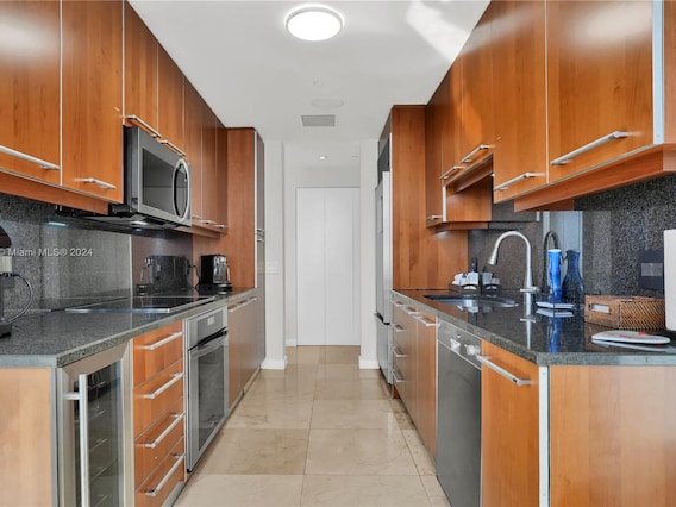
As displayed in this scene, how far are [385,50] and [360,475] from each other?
7.92ft

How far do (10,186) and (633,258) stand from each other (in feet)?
7.43

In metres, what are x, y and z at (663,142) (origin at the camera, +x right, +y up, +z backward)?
(0.81, 0.28, -1.08)

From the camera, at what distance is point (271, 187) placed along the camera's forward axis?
4.47 m

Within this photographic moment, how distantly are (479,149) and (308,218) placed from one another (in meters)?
3.72

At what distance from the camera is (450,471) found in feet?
6.25

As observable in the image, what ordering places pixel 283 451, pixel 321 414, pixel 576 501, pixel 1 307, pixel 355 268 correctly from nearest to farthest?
pixel 576 501
pixel 1 307
pixel 283 451
pixel 321 414
pixel 355 268

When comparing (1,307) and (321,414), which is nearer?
(1,307)

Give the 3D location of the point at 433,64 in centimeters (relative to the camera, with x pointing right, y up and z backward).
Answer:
(62, 123, -274)

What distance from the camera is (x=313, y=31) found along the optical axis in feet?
7.20

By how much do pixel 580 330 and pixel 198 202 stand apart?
2.65 meters

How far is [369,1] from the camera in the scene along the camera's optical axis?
205 cm

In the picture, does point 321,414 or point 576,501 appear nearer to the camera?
point 576,501

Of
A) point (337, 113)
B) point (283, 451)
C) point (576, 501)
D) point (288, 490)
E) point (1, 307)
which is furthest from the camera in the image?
point (337, 113)

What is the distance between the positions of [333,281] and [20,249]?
4.28 metres

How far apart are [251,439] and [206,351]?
69cm

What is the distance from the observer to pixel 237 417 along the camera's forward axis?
3006 mm

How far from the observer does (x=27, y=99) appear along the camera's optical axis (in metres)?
1.35

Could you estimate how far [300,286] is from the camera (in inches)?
228

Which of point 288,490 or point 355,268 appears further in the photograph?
point 355,268

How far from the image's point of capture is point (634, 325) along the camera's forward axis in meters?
1.35

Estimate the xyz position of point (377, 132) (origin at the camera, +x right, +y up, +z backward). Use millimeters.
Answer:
(394, 1204, -4183)

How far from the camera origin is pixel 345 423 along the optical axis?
2911 mm
